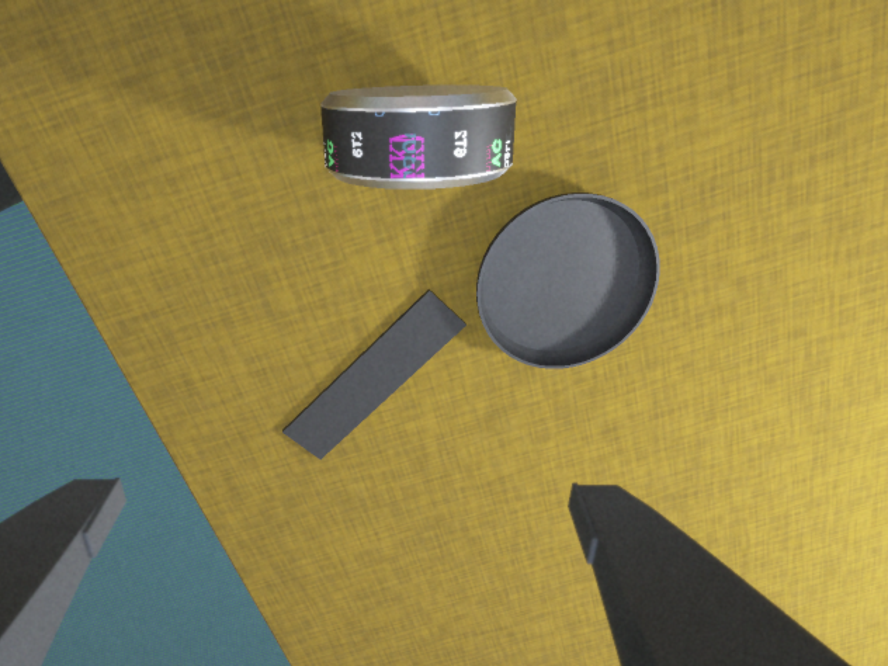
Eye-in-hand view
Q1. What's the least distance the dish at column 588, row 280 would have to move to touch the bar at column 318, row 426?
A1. 1.1 cm

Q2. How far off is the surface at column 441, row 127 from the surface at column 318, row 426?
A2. 21.2 cm

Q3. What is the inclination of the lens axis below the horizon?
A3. 63°

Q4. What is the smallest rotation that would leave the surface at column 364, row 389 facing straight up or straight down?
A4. 0°

